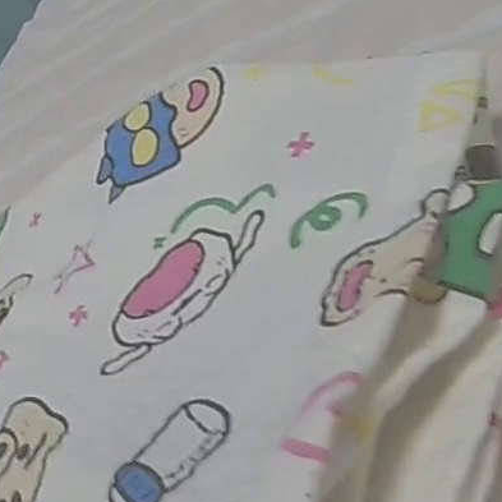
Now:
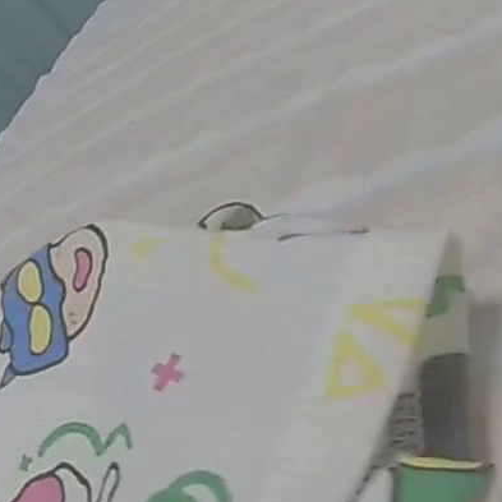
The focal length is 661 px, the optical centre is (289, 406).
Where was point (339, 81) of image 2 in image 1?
out of view
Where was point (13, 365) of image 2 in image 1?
[119, 184]
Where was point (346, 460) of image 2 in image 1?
[445, 159]
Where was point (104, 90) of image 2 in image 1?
[107, 23]
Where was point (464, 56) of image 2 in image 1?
out of view
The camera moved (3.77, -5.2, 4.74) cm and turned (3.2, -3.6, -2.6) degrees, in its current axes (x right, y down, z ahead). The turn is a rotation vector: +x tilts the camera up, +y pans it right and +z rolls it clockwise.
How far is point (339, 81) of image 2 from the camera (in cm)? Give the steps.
In image 1: out of view, so can't triangulate
Depth ≈ 25.9 cm
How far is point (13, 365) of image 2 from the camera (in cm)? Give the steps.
In image 1: (119, 184)
Lens distortion: too large to triangulate
Depth ≈ 17.3 cm
